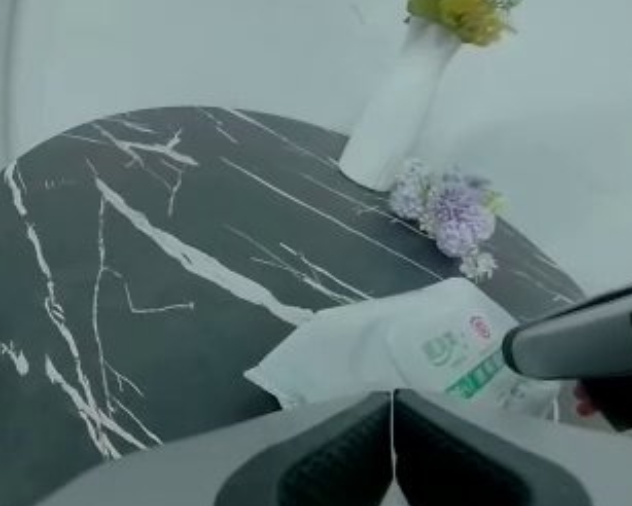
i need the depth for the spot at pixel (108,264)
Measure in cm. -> 19.1
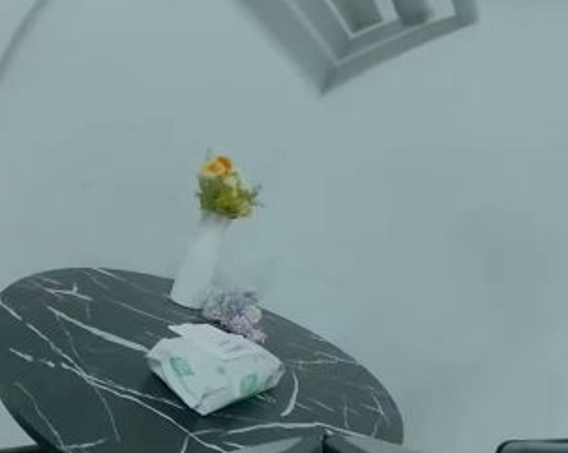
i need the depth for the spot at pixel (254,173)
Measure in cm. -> 105.5
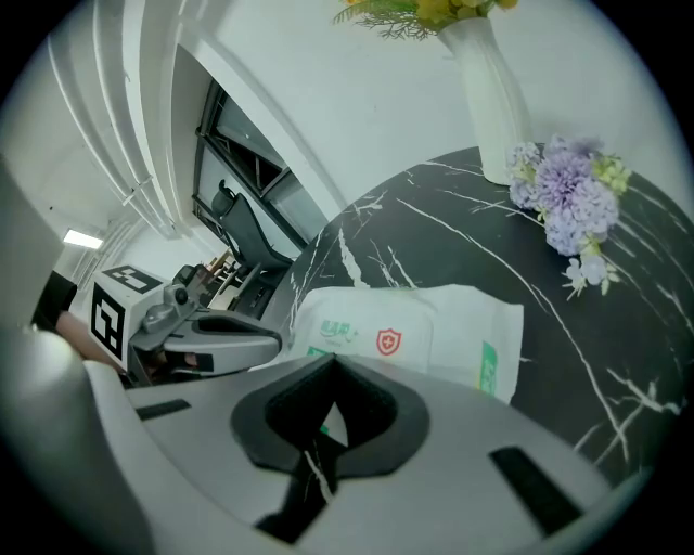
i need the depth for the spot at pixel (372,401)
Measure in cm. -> 7.2
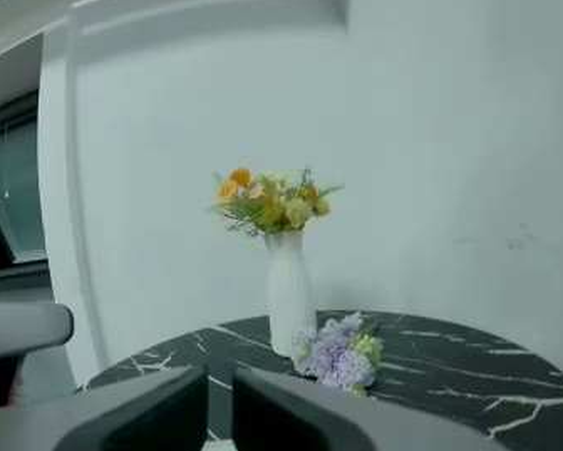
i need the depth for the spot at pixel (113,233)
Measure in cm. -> 63.1
